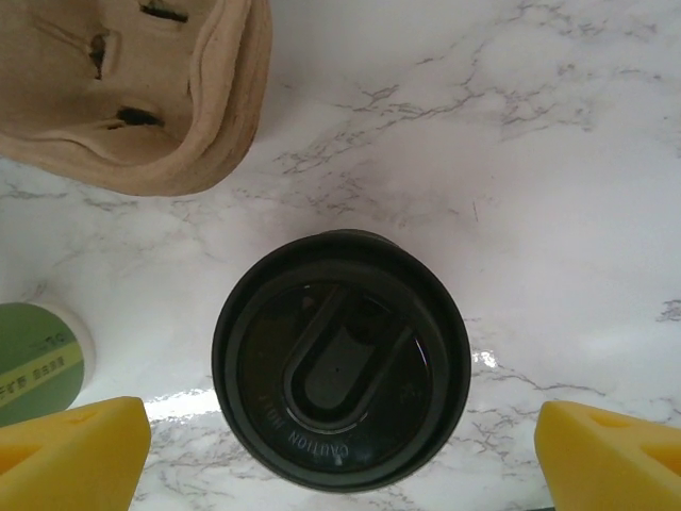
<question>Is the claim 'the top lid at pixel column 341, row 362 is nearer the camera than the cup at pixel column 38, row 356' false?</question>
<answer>no</answer>
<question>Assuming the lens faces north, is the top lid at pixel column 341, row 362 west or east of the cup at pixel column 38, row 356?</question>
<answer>east</answer>
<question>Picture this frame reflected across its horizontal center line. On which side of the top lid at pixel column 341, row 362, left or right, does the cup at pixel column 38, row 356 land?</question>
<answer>left</answer>
